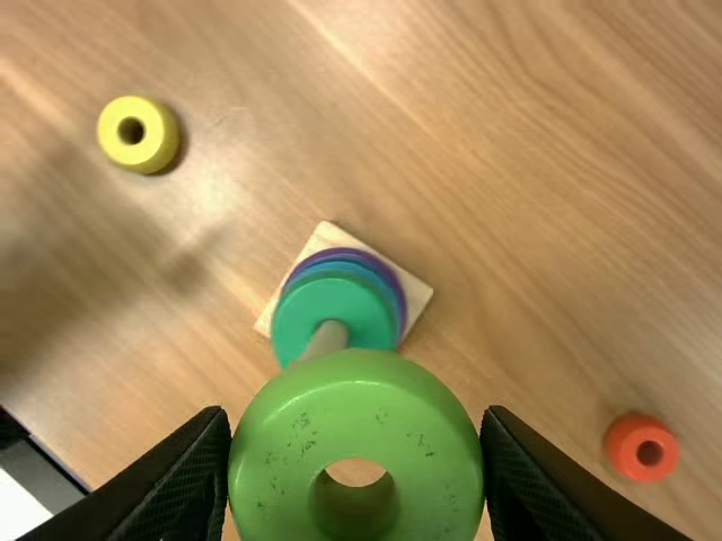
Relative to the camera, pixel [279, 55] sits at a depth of 28.6 centimetres.
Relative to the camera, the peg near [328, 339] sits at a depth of 19.3 centimetres.
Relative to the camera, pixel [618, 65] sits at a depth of 28.0 centimetres.
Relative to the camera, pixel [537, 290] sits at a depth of 29.3 centimetres.
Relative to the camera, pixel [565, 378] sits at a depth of 29.8 centimetres.
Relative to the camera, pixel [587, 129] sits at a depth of 28.4 centimetres.
